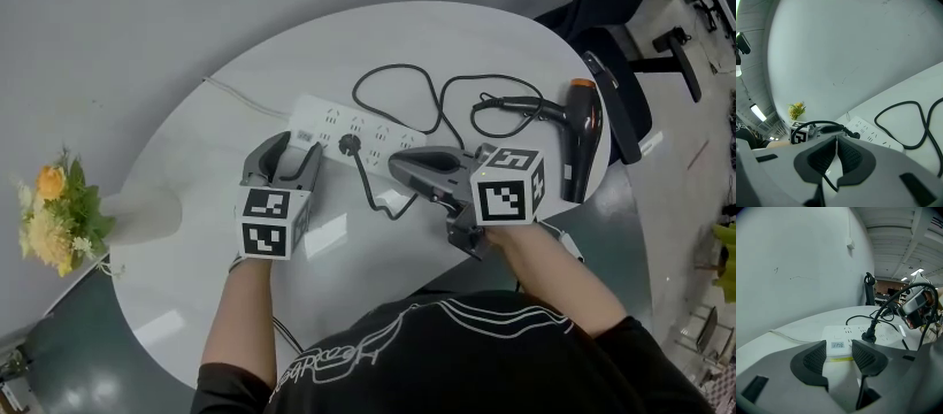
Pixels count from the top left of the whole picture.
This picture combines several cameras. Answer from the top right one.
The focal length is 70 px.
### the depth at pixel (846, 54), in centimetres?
About 31.3 centimetres

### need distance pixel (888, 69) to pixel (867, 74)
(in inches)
About 4.5 inches

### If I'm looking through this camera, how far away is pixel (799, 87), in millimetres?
About 626 millimetres

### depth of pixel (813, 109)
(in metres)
About 0.724 metres

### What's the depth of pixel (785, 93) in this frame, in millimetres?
About 854 millimetres

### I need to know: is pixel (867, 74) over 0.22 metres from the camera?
Yes

